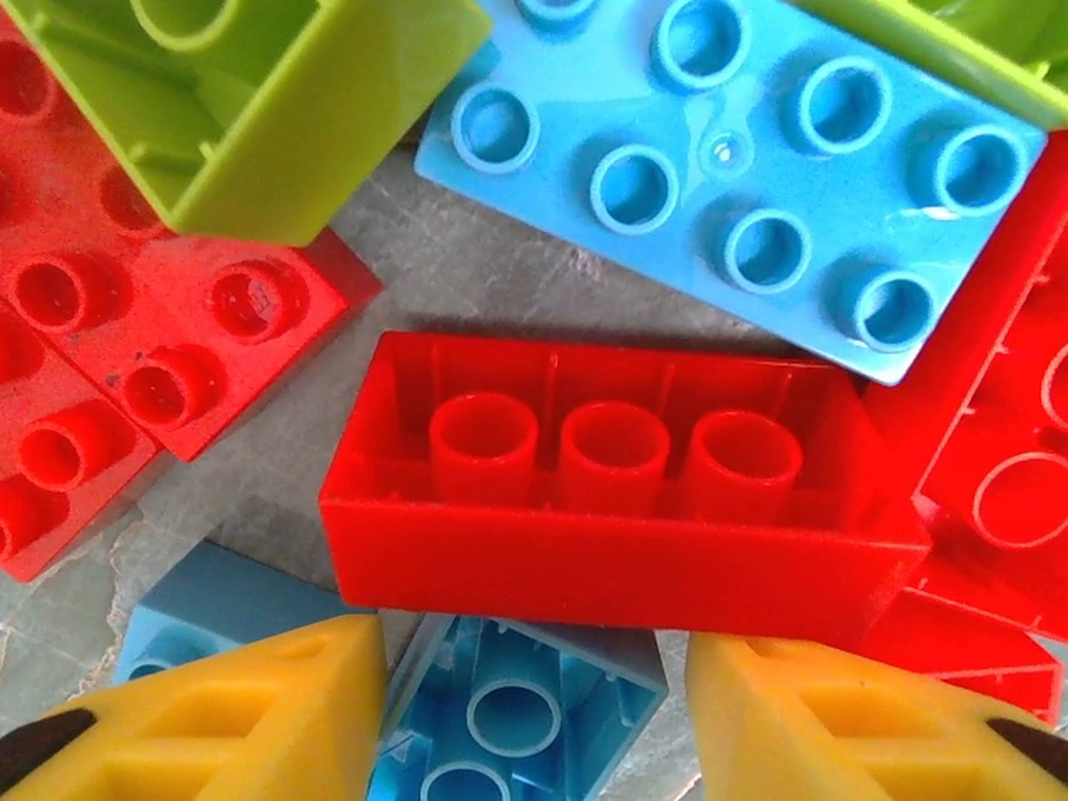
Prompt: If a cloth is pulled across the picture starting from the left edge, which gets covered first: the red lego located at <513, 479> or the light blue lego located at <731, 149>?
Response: the red lego

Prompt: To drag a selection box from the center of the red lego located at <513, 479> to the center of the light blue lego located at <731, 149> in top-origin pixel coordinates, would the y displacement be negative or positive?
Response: negative

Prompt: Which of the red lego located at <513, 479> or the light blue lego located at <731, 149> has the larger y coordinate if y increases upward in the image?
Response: the light blue lego

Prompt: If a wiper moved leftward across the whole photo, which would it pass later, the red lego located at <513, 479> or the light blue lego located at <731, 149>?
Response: the red lego

